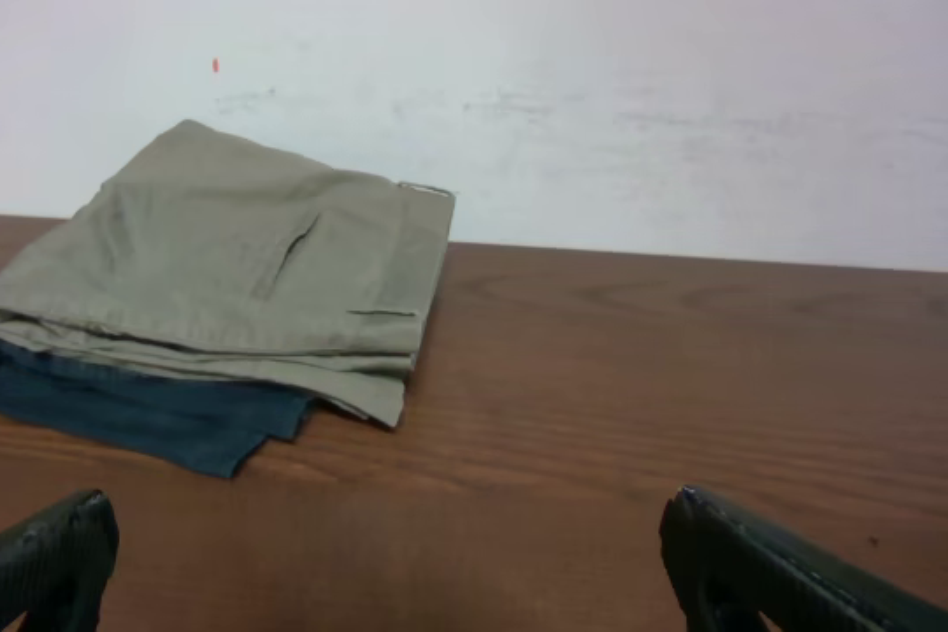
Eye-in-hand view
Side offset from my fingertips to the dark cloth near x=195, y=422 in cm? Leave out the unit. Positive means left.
+11.3
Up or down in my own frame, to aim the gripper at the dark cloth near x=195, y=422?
down
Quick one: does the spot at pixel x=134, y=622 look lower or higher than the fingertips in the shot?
Lower.
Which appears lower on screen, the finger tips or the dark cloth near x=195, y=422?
The finger tips.
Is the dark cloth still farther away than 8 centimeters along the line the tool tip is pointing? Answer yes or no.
Yes.
